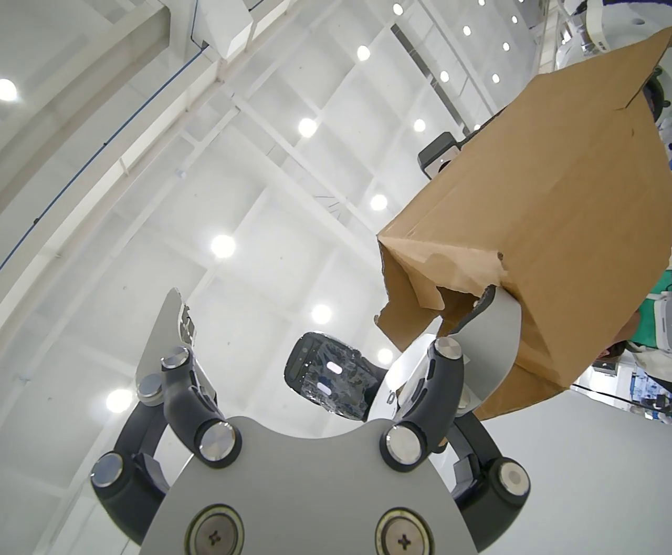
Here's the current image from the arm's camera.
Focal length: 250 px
[INFO] range to the spot at (274, 128) (feet): 14.2
[INFO] farther object (the spot at (344, 75) | the spot at (103, 61)): spot at (344, 75)
[INFO] depth of the spot at (100, 427) (feet): 12.7
